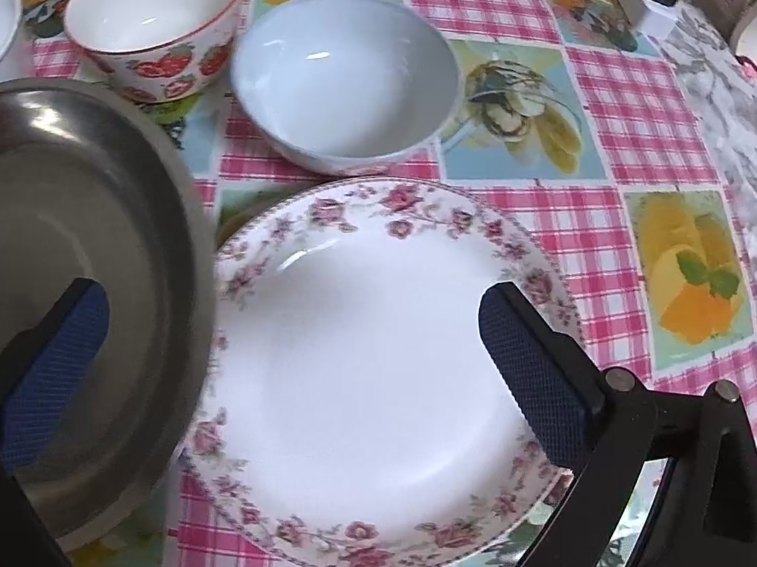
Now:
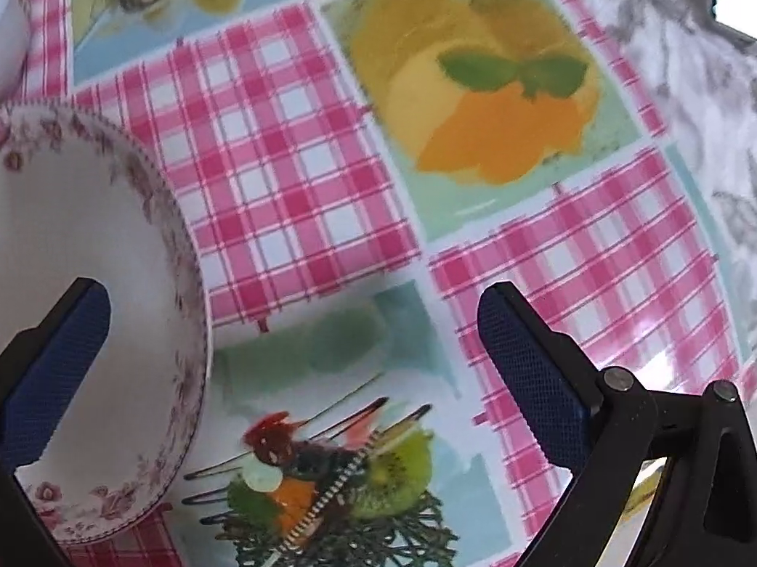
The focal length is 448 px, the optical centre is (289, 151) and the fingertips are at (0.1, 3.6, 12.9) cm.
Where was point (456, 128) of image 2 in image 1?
[679, 304]
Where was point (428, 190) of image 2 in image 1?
[662, 339]
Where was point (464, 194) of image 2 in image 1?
[676, 346]
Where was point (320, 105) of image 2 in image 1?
[619, 267]
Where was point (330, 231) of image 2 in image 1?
[614, 351]
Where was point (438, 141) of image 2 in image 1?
[670, 310]
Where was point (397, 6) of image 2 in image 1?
[662, 210]
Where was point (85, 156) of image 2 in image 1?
[479, 251]
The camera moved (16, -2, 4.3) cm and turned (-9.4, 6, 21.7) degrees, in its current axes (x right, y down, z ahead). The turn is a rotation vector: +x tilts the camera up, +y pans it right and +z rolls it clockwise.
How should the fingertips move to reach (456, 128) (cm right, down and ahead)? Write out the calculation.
In image 1: (679, 304)
Lens distortion: too large to triangulate
Estimated depth ≈ 16.6 cm
Right of the camera ≈ 6.5 cm
Down from the camera ≈ -0.9 cm
Offset = (right, down, depth) − fingertips = (6.5, -0.9, 16.6) − (0.1, 3.6, 12.9) = (6.4, -4.5, 3.7) cm
Between the fingers? no
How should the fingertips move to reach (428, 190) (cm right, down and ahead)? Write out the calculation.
In image 1: (662, 339)
Lens distortion: too large to triangulate
Estimated depth ≈ 15.8 cm
Right of the camera ≈ 5.1 cm
Down from the camera ≈ 1.4 cm
Offset = (right, down, depth) − fingertips = (5.1, 1.4, 15.8) − (0.1, 3.6, 12.9) = (5.0, -2.2, 2.9) cm
Between the fingers? no
